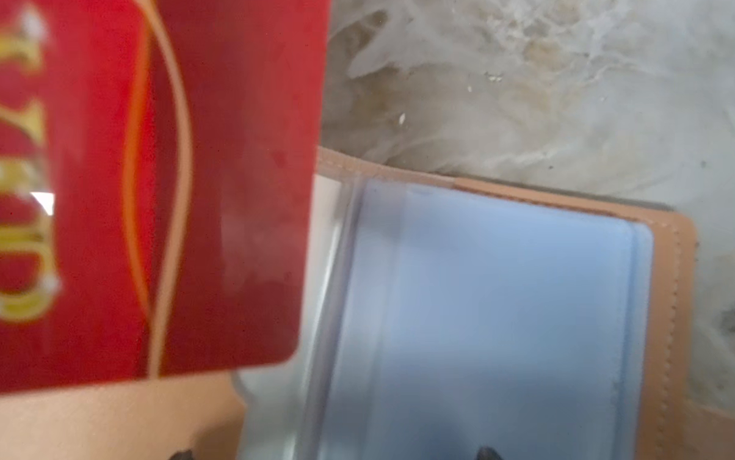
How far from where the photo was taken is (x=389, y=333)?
0.332 ft

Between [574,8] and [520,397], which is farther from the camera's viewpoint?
[574,8]

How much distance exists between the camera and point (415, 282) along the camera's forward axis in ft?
0.336

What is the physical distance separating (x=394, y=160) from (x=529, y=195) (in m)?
0.036

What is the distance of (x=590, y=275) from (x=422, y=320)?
4.1 cm

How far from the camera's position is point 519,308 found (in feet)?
0.334

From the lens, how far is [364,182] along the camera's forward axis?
11.0 cm

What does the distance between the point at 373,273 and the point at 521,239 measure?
1.46 inches

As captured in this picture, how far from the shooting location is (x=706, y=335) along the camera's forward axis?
0.357 feet

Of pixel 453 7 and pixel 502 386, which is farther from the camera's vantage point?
pixel 453 7

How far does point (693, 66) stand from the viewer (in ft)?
0.389

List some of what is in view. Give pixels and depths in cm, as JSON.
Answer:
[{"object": "card holder", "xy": [486, 350], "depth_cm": 10.0}]

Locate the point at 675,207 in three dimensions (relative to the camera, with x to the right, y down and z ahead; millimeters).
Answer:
(79, -5, 114)

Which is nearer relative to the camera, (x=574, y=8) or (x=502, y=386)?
(x=502, y=386)

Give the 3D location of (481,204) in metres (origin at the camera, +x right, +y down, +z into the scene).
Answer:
(0.028, -0.006, 0.105)

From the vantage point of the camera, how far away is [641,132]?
0.116m

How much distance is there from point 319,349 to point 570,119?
0.088 meters

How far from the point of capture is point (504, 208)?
0.105 meters
